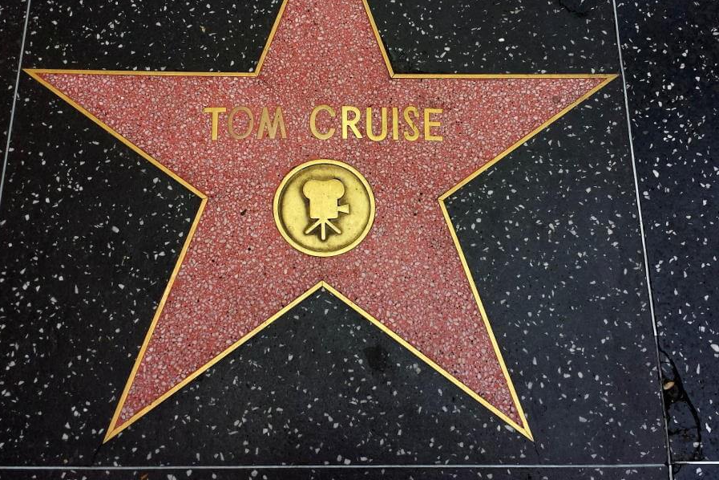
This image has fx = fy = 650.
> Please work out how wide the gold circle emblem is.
The span of the gold circle emblem from edge to edge is 14.8 cm.
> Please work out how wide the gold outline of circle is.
The gold outline of circle is roughly 14.3 cm across.
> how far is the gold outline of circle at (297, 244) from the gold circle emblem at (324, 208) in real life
The distance separating the gold circle emblem at (324, 208) and the gold outline of circle at (297, 244) is roughly 6.6 cm.
